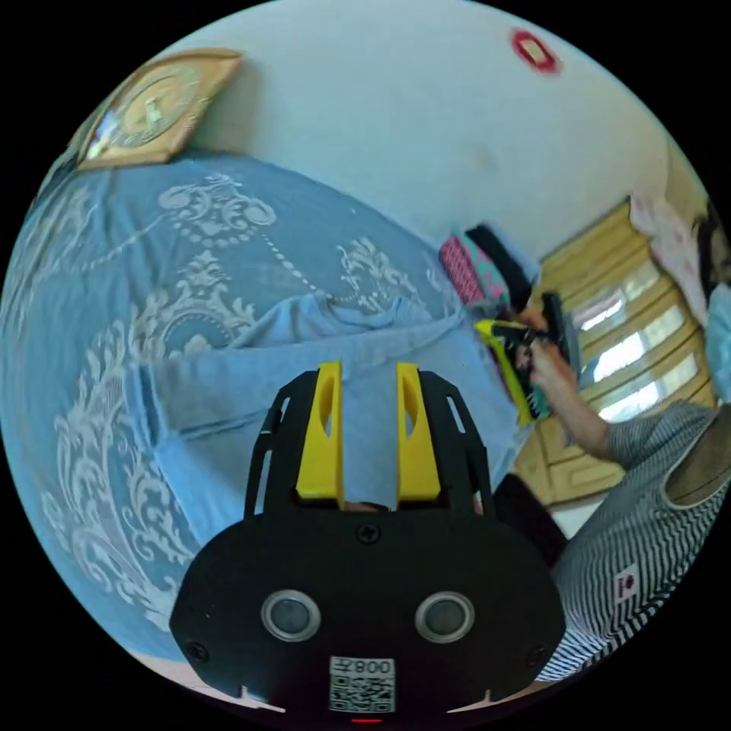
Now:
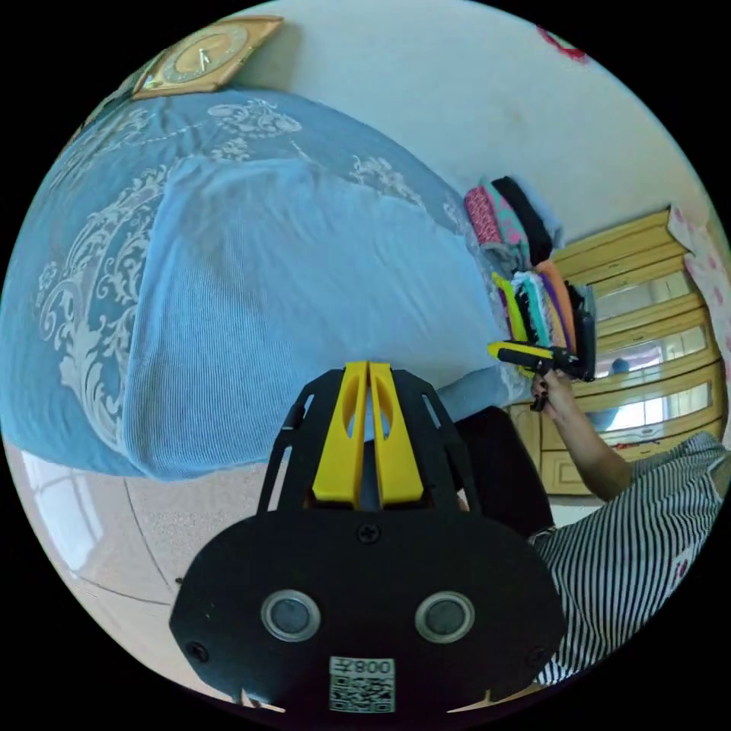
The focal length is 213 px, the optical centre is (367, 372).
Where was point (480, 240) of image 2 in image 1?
[464, 299]
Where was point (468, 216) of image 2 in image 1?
[447, 274]
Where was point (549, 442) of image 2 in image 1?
[555, 455]
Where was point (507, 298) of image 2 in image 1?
[497, 353]
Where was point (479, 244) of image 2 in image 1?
[463, 305]
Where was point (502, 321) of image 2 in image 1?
[497, 382]
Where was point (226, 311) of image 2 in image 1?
hidden
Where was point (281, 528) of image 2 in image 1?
on the gripper
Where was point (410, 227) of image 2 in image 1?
[412, 334]
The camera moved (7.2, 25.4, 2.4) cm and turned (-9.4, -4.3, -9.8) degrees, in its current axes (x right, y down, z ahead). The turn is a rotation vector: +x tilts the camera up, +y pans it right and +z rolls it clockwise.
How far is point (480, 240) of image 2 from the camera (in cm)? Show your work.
Match in image 1: (464, 299)
Lens distortion: too large to triangulate
Depth: about 95.1 cm
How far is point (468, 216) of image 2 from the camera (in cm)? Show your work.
Match in image 1: (447, 274)
Lens distortion: too large to triangulate
Depth: about 101.3 cm
